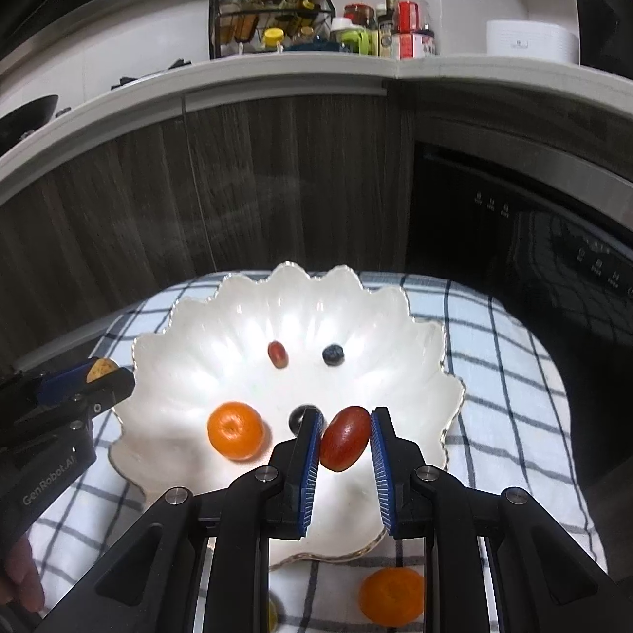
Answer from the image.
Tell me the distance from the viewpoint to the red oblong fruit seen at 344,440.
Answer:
Depth: 12.4 centimeters.
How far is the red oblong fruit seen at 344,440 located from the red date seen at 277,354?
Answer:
About 18.2 centimeters.
